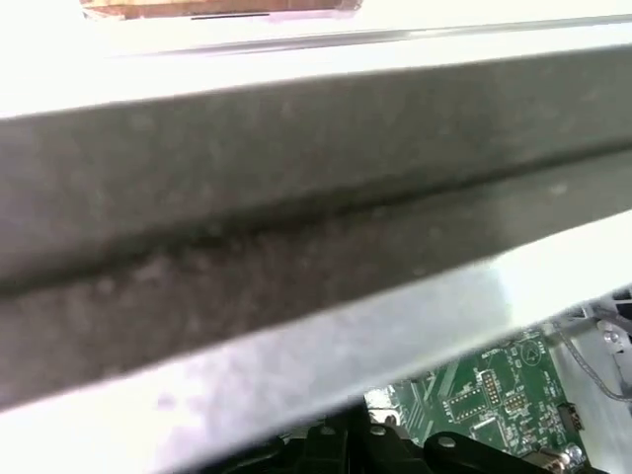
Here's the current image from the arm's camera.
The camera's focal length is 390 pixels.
Between point (594, 433) and point (362, 429), the one more in the foreground is point (362, 429).
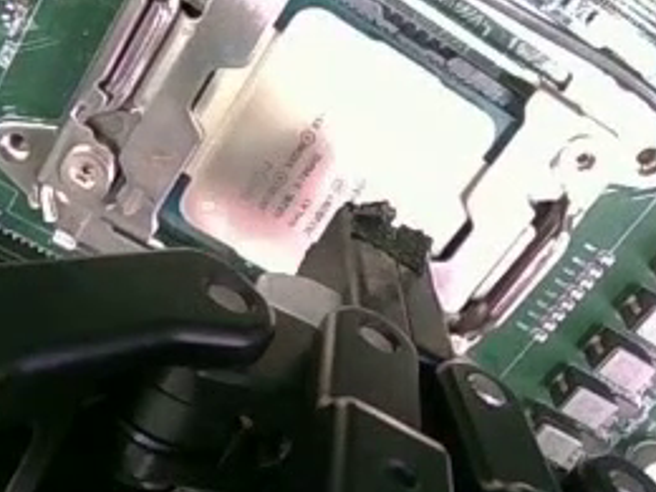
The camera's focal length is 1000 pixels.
Between point (296, 488) and point (87, 172), the one more in the foreground is point (296, 488).
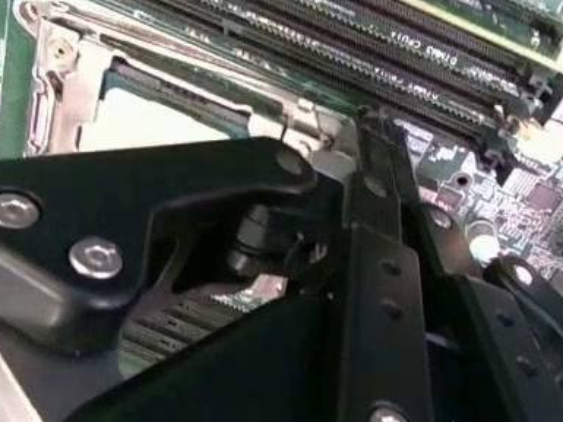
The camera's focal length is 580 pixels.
Between point (233, 205) and point (332, 62), the one more in the foreground is point (233, 205).
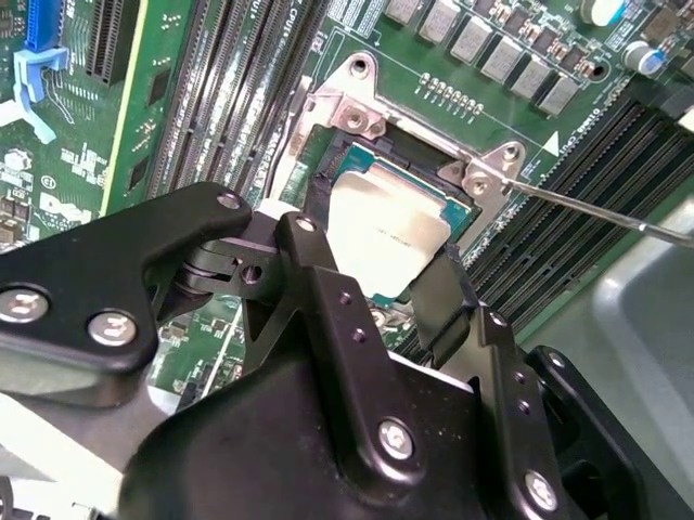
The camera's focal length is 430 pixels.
Between point (663, 119) and point (536, 490), the one more in the foreground is point (536, 490).
